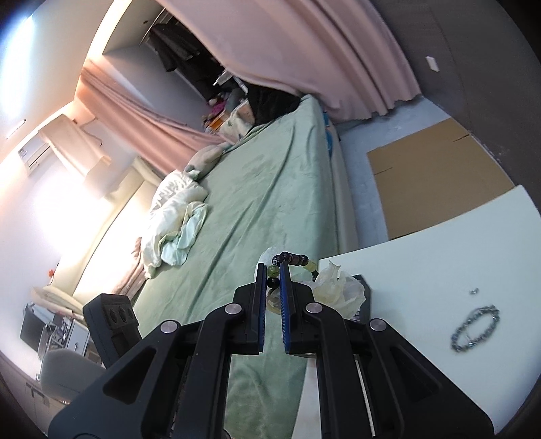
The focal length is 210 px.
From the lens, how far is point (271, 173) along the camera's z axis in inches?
32.07

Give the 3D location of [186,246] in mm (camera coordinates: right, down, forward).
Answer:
(-394, 138, 904)

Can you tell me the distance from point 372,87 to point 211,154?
53.37 inches

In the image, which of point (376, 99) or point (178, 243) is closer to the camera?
point (178, 243)

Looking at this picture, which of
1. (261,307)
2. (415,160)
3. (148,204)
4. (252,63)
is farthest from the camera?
(148,204)

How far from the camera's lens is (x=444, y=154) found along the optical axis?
2.516 feet

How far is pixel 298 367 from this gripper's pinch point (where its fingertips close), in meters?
0.260

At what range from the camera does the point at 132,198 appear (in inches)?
74.69

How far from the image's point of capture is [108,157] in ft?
5.617

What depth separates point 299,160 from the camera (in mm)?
739

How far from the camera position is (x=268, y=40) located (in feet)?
3.441

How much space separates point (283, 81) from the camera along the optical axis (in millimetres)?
1201

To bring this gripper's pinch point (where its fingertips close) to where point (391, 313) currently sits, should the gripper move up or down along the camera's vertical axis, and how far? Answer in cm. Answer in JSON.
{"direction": "down", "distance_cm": 10.4}

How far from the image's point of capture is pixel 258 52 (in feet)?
3.592

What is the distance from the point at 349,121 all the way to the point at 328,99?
0.282m

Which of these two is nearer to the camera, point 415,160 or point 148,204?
point 415,160

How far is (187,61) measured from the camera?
149.3cm

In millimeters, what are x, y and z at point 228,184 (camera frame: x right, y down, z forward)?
(-233, -174, 1112)

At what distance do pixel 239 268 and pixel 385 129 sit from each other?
1.359 m

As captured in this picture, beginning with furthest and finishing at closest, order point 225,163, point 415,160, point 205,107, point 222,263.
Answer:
1. point 205,107
2. point 225,163
3. point 415,160
4. point 222,263

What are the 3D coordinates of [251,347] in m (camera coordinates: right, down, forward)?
(-0.007, 0.048, 0.064)

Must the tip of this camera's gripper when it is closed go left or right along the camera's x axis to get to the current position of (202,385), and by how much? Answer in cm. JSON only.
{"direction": "left", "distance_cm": 2.1}

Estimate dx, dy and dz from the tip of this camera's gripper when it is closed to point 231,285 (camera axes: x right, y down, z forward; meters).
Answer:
(-0.105, 0.146, 0.391)

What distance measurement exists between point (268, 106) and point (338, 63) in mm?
604

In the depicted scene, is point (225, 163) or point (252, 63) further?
point (225, 163)

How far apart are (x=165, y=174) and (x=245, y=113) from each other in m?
1.216

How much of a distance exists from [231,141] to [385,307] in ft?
5.847
